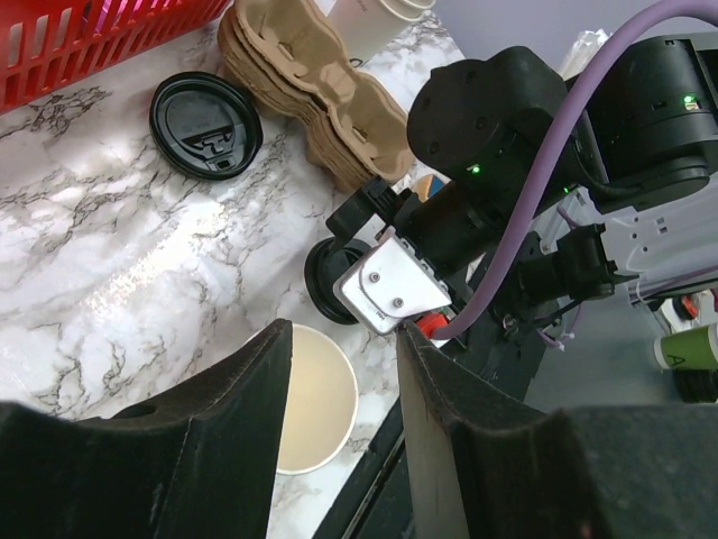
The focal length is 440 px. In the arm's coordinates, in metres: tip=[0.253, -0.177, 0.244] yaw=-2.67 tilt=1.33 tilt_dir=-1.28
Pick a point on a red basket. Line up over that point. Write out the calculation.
Red basket: pixel (56, 42)
Spot straight below the gripper: (174, 400)
Offset right in the image ≈ -0.121 m
Offset up in the image ≈ 0.196 m
Image right, in the arm's axes = (cos(yaw), sin(yaw)) = (cos(-2.67), sin(-2.67)) = (-0.891, -0.454)
Image up, in the arm's axes = (-sin(yaw), cos(yaw)) = (0.454, -0.891)
Move = offset right × image right + offset up × image up = -0.121 × (-0.891, -0.454) + 0.196 × (0.454, -0.891) = (0.197, -0.120) m
New position = tip + move = (0.253, -0.177) + (0.197, -0.120) = (0.450, -0.297) m
Distance to move = √(0.197² + (-0.120)²) = 0.231 m
Lined up before moving (within 0.02 m)? 0.231 ≥ 0.02, so no
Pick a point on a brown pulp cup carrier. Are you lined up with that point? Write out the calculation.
Brown pulp cup carrier: pixel (334, 103)
Spot straight below the gripper: (174, 400)
Offset right in the image ≈ 0.083 m
Offset up in the image ≈ 0.264 m
Image right, in the arm's axes = (cos(yaw), sin(yaw)) = (cos(-2.67), sin(-2.67)) = (-0.891, -0.454)
Image up, in the arm's axes = (-sin(yaw), cos(yaw)) = (0.454, -0.891)
Move = offset right × image right + offset up × image up = 0.083 × (-0.891, -0.454) + 0.264 × (0.454, -0.891) = (0.046, -0.273) m
New position = tip + move = (0.253, -0.177) + (0.046, -0.273) = (0.299, -0.450) m
Distance to move = √(0.046² + (-0.273)²) = 0.277 m
Lined up (within 0.02 m)? 0.277 ≥ 0.02, so no
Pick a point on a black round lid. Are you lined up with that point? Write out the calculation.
Black round lid: pixel (205, 126)
Spot straight below the gripper: (174, 400)
Offset right in the image ≈ -0.016 m (measured parallel to the ground, though from here the point appears right of the landing spot)
Offset up in the image ≈ 0.226 m
Image right, in the arm's axes = (cos(yaw), sin(yaw)) = (cos(-2.67), sin(-2.67)) = (-0.891, -0.454)
Image up, in the arm's axes = (-sin(yaw), cos(yaw)) = (0.454, -0.891)
Move = offset right × image right + offset up × image up = -0.016 × (-0.891, -0.454) + 0.226 × (0.454, -0.891) = (0.117, -0.194) m
New position = tip + move = (0.253, -0.177) + (0.117, -0.194) = (0.370, -0.371) m
Distance to move = √(0.117² + (-0.194)²) = 0.227 m
Lined up (within 0.02 m)? 0.227 ≥ 0.02, so no
